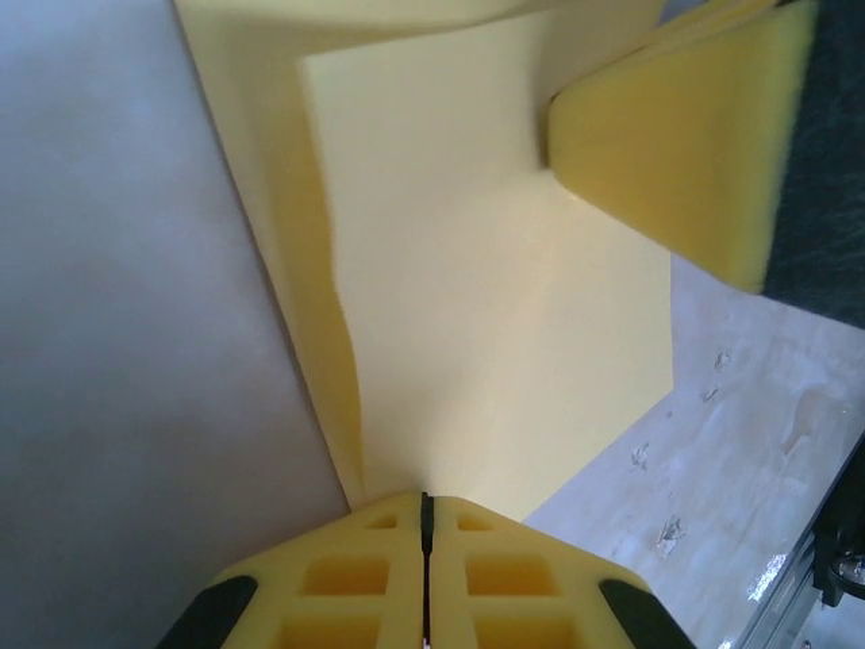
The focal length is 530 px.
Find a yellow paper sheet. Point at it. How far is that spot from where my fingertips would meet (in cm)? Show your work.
Where the fingertips would meet: at (428, 523), depth ≈ 9.4 cm
Yellow paper sheet: at (506, 310), depth ≈ 9.9 cm
Forward = object depth − fingertip depth = 9.9 − 9.4 = 0.5 cm
Right of the fingertips ≈ 1.4 cm
Down from the fingertips ≈ -3.8 cm
Total distance = √(forward² + right² + down²) = √(0.5² + 1.4² + (-3.8)²) = 4.1 cm
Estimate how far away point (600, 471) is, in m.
0.13
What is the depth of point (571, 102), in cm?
8.4
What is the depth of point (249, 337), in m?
0.07
